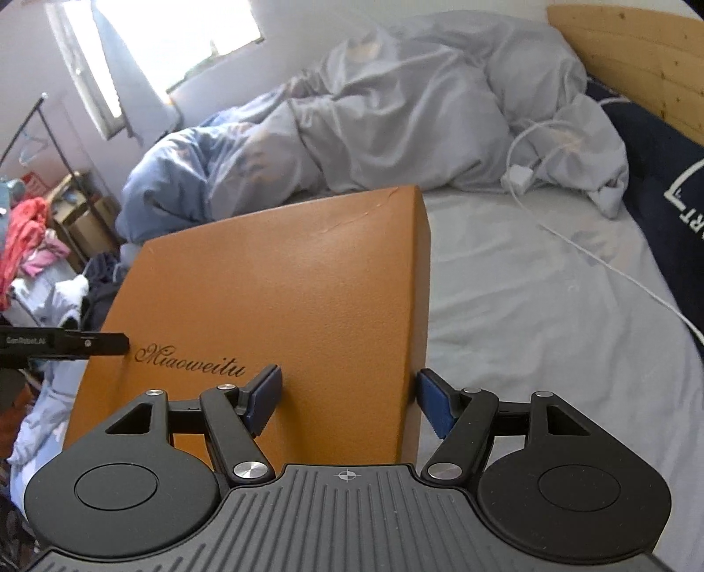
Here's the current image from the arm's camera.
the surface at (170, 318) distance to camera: 193 millimeters
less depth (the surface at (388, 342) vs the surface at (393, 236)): The surface at (388, 342)
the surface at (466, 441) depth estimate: 68 millimeters
